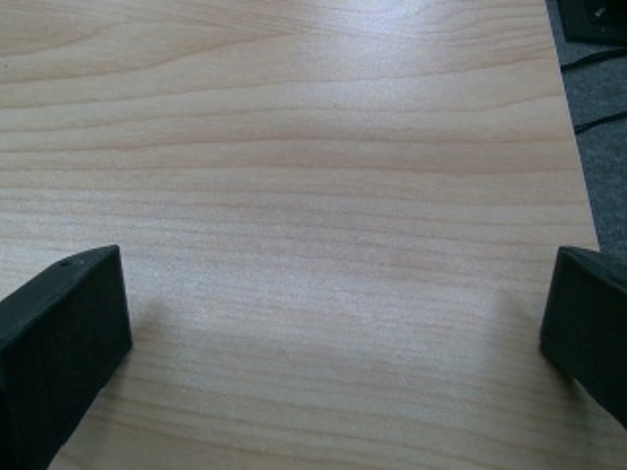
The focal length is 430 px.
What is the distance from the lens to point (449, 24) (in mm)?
189

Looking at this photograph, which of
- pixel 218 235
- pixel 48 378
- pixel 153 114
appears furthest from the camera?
pixel 153 114

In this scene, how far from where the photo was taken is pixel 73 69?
0.587 ft

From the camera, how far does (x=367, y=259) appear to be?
0.466 feet

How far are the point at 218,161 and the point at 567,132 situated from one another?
0.436ft

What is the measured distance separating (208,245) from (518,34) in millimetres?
161

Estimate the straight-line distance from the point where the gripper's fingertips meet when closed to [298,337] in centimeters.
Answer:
3.3

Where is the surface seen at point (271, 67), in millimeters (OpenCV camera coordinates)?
(-18, -70, 178)

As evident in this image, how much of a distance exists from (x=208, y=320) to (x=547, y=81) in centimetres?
16.3

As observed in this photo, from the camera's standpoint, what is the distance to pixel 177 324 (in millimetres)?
133

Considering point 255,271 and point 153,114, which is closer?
point 255,271

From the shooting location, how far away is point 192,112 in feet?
0.552

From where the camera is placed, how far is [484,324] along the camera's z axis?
133 millimetres

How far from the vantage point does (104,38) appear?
0.187 metres

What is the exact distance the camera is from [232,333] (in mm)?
132

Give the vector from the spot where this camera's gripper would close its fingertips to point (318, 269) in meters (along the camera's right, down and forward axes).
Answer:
(-0.003, 0.005, 0.028)

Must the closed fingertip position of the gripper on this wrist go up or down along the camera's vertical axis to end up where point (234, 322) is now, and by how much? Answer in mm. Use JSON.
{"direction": "down", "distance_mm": 21}

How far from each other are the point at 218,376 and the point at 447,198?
3.83 inches

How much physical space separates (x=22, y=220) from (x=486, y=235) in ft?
0.536

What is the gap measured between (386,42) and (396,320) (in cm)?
12.1

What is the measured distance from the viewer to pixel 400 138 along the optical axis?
0.163 metres

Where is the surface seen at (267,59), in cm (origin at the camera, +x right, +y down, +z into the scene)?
(-2.0, -7.5, 18.0)

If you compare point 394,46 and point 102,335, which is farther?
point 394,46

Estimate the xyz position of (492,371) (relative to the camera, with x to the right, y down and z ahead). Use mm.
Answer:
(53, 40, 127)

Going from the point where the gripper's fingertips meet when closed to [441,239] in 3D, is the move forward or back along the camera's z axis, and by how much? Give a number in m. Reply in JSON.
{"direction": "forward", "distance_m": 0.033}

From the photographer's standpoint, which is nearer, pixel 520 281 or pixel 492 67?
pixel 520 281

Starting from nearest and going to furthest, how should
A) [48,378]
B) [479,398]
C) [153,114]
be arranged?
[48,378] → [479,398] → [153,114]
